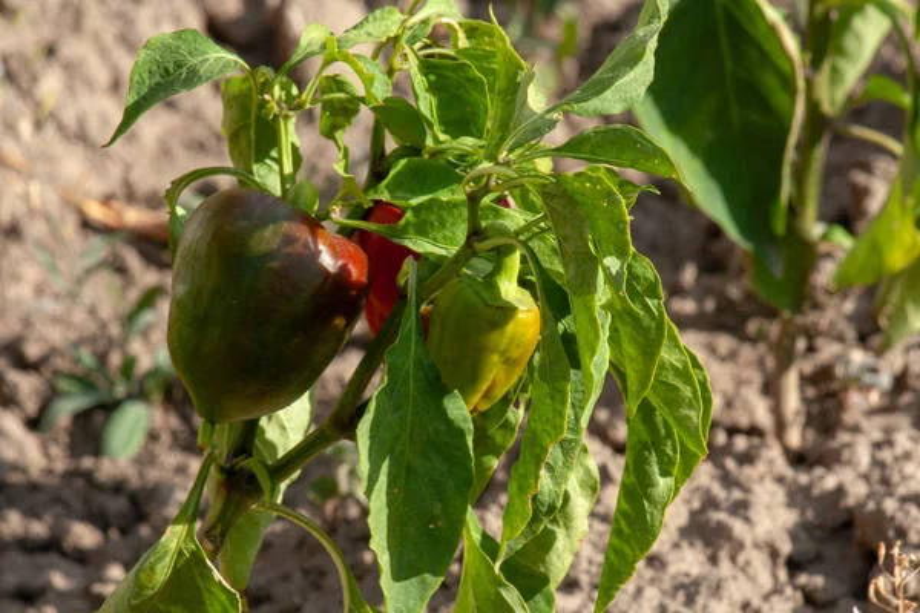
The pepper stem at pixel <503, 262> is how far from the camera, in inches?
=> Approximately 28.8 inches
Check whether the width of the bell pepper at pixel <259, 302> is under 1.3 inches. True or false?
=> False
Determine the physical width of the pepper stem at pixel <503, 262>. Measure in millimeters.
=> Approximately 10 millimeters
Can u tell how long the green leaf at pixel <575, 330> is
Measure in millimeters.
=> Approximately 126 millimeters
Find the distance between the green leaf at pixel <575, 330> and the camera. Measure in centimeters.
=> Approximately 70.0 centimeters
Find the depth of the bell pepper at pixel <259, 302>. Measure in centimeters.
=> Approximately 74.4 centimeters
